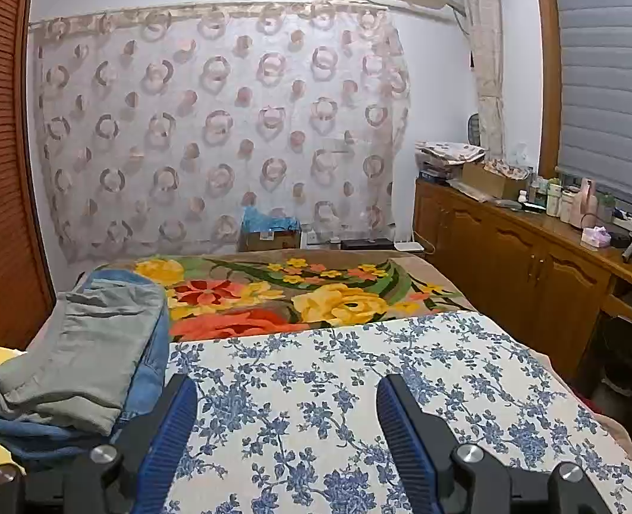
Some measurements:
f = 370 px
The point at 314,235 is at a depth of 231 centimeters.
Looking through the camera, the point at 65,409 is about 23 centimeters away.
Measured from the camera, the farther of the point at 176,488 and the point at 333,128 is the point at 333,128.
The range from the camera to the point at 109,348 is 32 centimeters.
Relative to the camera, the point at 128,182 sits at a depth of 190 centimeters.
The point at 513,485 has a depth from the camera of 6 centimeters.
